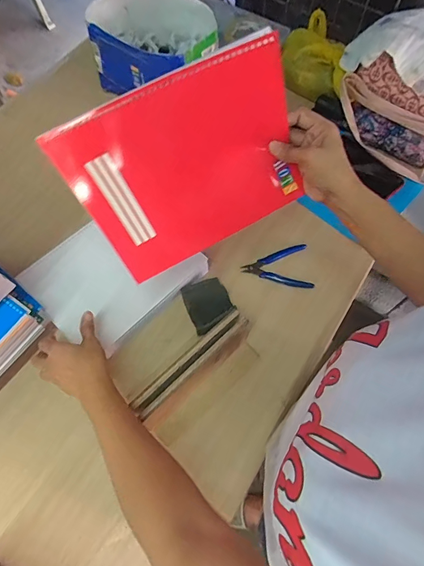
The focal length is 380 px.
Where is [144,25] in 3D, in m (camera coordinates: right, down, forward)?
(-0.150, -0.576, 0.867)

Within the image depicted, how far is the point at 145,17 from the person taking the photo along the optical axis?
851 mm

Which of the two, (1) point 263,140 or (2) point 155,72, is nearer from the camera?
(1) point 263,140

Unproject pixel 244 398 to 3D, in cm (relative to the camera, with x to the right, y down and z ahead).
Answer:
(5.2, 18.0, 59.1)

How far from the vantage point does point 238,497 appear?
0.546 meters

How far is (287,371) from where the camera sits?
2.064ft

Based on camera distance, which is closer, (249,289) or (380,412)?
(380,412)

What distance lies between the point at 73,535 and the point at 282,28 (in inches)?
41.66

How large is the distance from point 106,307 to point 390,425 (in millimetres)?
500

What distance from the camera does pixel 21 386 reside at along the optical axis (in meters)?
0.603

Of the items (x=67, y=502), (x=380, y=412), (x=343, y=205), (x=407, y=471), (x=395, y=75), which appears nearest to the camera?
(x=407, y=471)

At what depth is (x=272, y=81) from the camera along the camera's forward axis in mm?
394

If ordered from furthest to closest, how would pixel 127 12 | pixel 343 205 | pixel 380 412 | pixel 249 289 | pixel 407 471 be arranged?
1. pixel 127 12
2. pixel 249 289
3. pixel 343 205
4. pixel 380 412
5. pixel 407 471

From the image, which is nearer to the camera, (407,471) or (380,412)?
(407,471)

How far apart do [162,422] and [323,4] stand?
92.4 cm

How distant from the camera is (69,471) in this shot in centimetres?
56.2

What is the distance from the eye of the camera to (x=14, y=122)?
0.837 m

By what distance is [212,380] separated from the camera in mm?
588

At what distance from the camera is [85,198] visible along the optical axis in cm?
41.9

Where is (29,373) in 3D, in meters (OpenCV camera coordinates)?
(-0.286, 0.143, 0.607)

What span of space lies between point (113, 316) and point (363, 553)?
51.5 cm

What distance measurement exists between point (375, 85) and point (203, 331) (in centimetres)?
63.7

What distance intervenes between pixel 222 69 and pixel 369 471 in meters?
0.359
